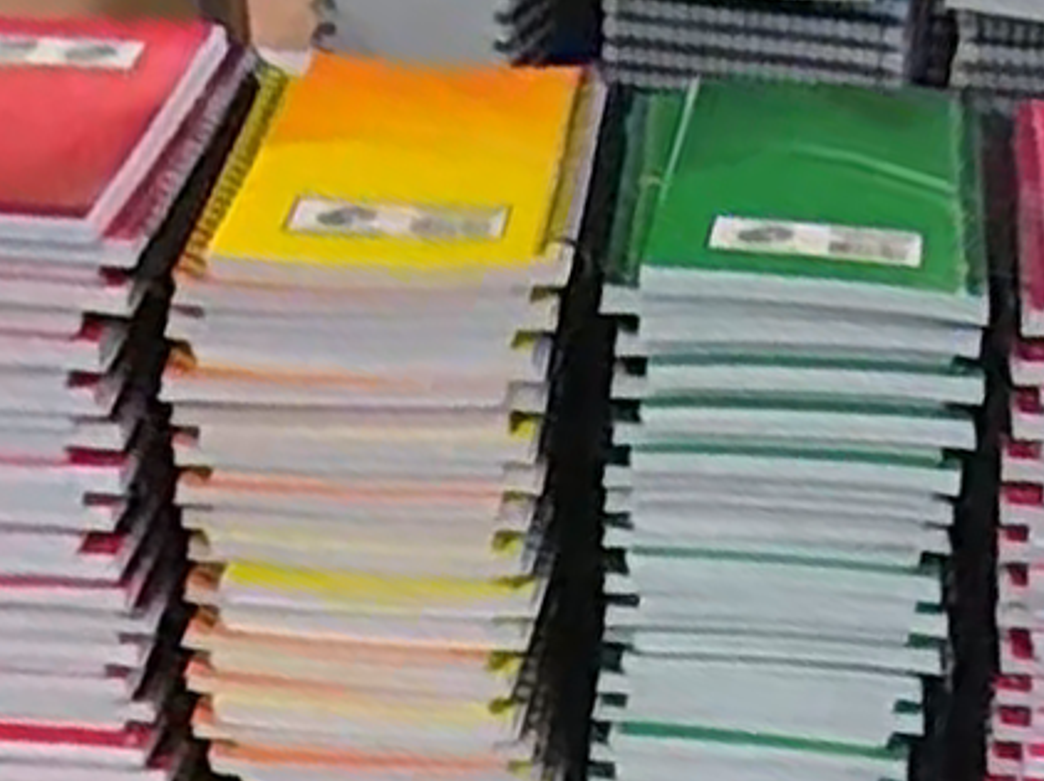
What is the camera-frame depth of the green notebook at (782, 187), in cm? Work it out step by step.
Opposite edges: (626, 211), (985, 248)
Real size parallel to the image plane ≈ 9.3 cm
Apparent size = √((985 - 626)² + (248 - 211)²) = 361 px
Focal length ≈ 1780 px
Distance from the camera = focal length · real size / apparent size = 1780 · 9.3 / 361 = 45.9 cm
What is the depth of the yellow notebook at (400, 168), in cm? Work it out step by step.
Opposite edges: (242, 175), (581, 195)
Real size parallel to the image plane ≈ 8.6 cm
Apparent size = √((581 - 242)² + (195 - 175)²) = 340 px
Distance from the camera = focal length · real size / apparent size = 1780 · 8.6 / 340 = 45.0 cm
